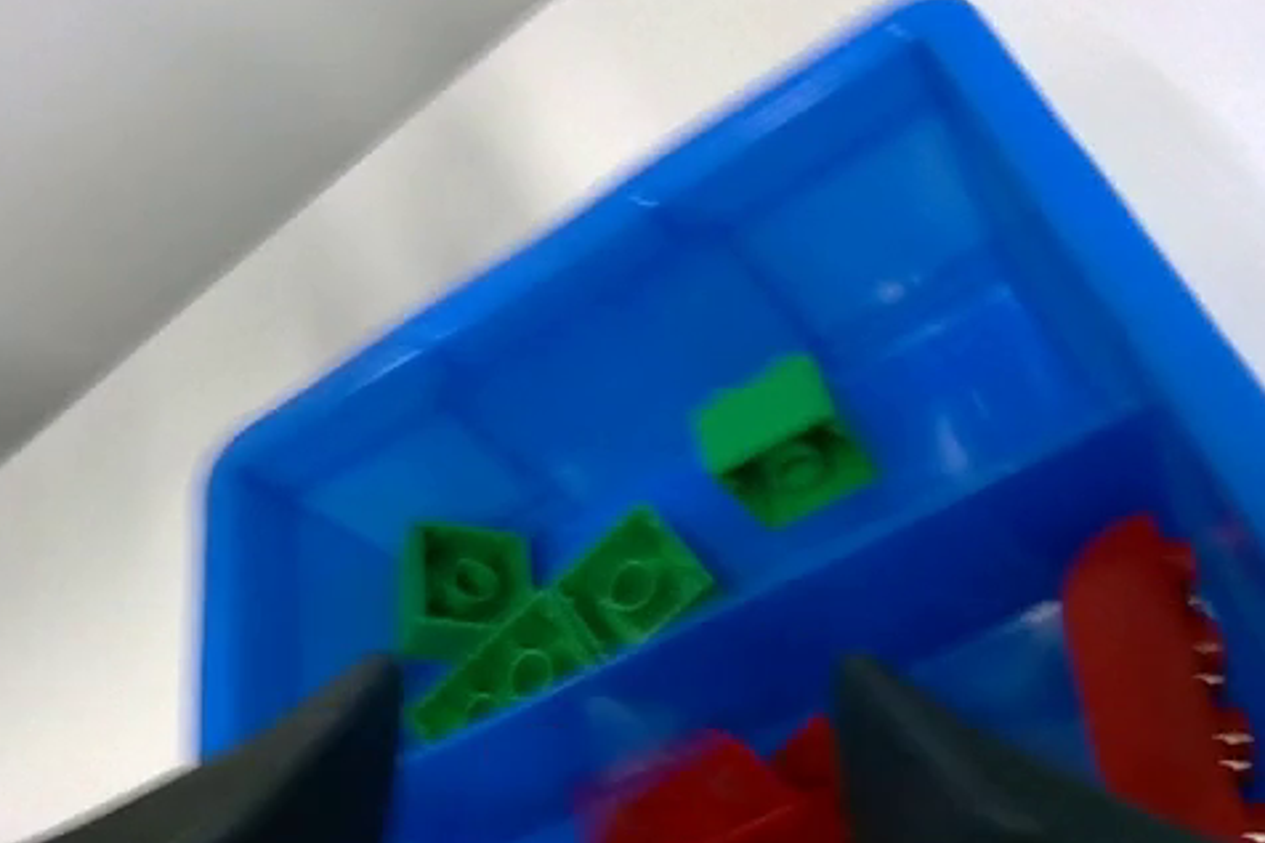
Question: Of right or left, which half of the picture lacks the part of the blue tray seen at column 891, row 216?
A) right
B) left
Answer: B

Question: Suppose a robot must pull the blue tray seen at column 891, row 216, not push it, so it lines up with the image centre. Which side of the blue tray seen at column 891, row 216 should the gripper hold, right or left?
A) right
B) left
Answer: B

